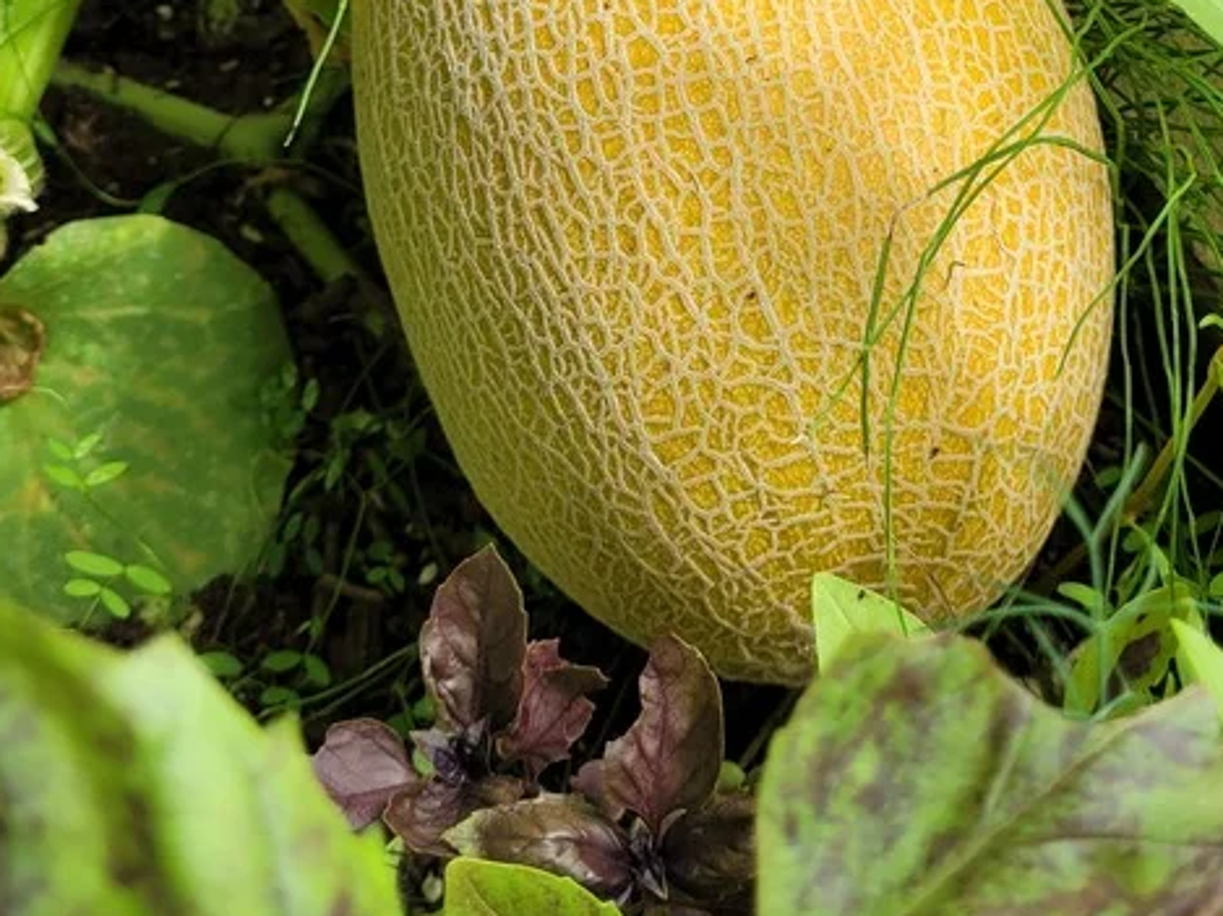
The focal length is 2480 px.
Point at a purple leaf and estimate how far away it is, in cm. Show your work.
Location: (663, 742)
Edge pixels: (634, 818), (697, 651)
Size in pixels = √((697 - 634)² + (818 - 651)²) = 178 px
Real size ≈ 3.3 cm
Distance from the camera = focal length × real size / size in pixels = 2480 × 3.3 / 178 = 46.0 cm
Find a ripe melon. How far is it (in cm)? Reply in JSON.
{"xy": [728, 150], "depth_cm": 53.0}
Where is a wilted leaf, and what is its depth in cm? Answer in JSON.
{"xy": [984, 867], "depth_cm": 32.8}
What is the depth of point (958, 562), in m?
0.55
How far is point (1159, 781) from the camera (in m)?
0.32
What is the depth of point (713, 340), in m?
0.53
